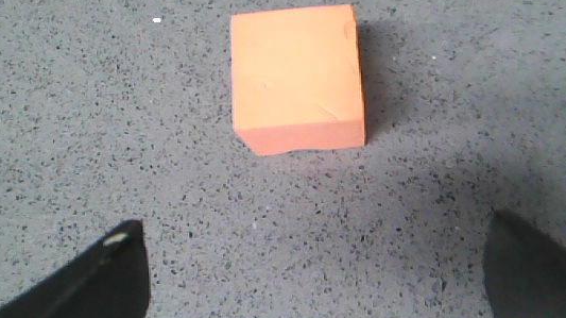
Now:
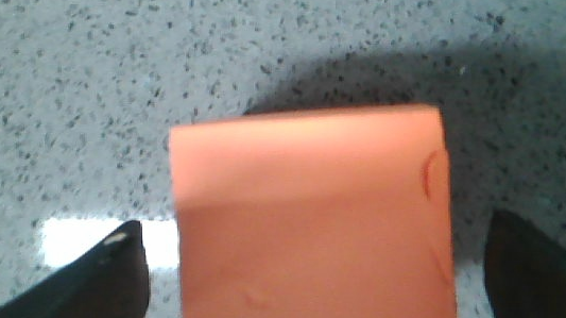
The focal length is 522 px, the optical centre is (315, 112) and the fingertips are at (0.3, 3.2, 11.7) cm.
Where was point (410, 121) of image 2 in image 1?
[338, 9]
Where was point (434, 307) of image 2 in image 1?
[349, 84]
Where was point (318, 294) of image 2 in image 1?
[296, 81]
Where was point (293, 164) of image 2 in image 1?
[286, 28]
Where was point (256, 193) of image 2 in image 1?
[269, 40]
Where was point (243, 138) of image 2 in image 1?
[264, 18]
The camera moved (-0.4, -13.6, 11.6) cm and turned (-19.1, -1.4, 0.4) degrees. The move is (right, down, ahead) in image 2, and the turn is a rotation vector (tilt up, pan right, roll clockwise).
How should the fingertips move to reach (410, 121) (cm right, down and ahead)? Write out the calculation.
Match in image 1: (338, 9)
Lens distortion: small
Corrected for the turn = (338, 9) rotated by (19.1, 1.4, -0.4) degrees = (353, -193)
Parallax in y = -193 - 121 = -314 px
Pixels from centre = -193 - 112 = -305 px
Depth = (focal length · move down - pixels from centre · move ahead) / parallax = (522 · (-13.6) - (-305) · 11.6) / (-314) = (-7099.2 - (-3538)) / (-314) = -3561.2 / (-314) = 11.3 cm
Right of the camera = (x - centre x) · depth / focal length = (410 - 315) · 11.3 / 522 = 2.1 cm
Down from the camera = (y - centre y) · depth / focal length = (121 - 112) · 11.3 / 522 = 0.2 cm
From the fingertips = (right, down, depth) - fingertips = (2.1, 0.2, 11.3) - (0.3, 3.2, 11.7) = (1.8, -3.0, -0.4) cm
Between the fingers? no
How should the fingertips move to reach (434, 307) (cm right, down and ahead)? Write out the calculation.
Match in image 1: (349, 84)
Lens distortion: small
Corrected for the turn = (349, 84) rotated by (19.1, 1.4, -0.4) degrees = (364, -101)
Parallax in y = -101 - 307 = -408 px
Pixels from centre = -101 - 112 = -213 px
Depth = (focal length · move down - pixels from centre · move ahead) / parallax = (522 · (-13.6) - (-213) · 11.6) / (-408) = (-7099.2 - (-2470.8)) / (-408) = -4628.4 / (-408) = 11.3 cm
Right of the camera = (x - centre x) · depth / focal length = (434 - 315) · 11.3 / 522 = 2.6 cm
Down from the camera = (y - centre y) · depth / focal length = (307 - 112) · 11.3 / 522 = 4.2 cm
From the fingertips = (right, down, depth) - fingertips = (2.6, 4.2, 11.3) - (0.3, 3.2, 11.7) = (2.3, 1.0, -0.4) cm
Between the fingers? maybe
